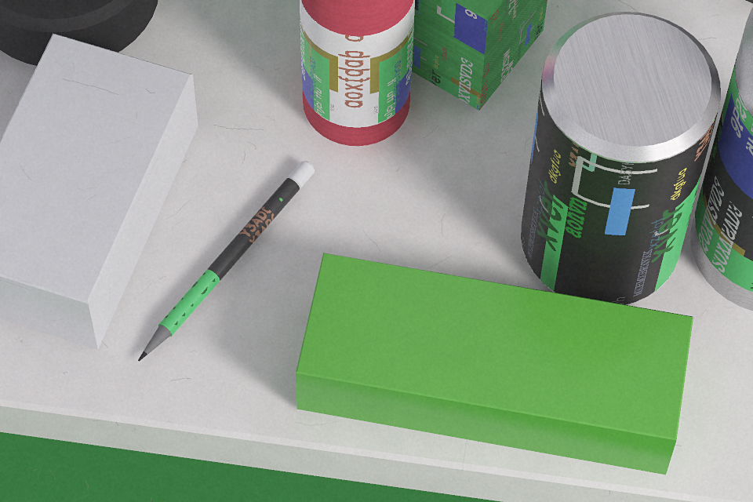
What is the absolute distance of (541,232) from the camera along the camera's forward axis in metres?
0.896

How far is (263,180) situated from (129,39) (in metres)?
0.089

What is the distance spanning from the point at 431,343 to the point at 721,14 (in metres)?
0.225

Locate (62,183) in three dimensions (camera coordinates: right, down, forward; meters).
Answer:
(-0.125, -0.027, 0.902)

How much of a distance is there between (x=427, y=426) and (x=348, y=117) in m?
0.138

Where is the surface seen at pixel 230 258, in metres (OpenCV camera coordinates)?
(-0.059, 0.003, 0.926)

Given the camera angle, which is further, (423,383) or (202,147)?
(202,147)

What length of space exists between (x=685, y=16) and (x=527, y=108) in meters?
0.086

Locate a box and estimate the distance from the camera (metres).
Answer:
(85,183), 0.903 metres

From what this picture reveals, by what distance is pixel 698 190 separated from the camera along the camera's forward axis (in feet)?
3.124

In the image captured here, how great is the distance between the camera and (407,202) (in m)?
0.948

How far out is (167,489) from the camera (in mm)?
1839

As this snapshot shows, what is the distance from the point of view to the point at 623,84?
2.729ft

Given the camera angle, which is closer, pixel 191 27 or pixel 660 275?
pixel 660 275

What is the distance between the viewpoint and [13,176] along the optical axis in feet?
2.964

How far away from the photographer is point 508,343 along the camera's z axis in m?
0.878

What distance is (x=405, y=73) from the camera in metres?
0.932

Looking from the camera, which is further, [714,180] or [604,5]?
[604,5]

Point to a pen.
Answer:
(230,256)
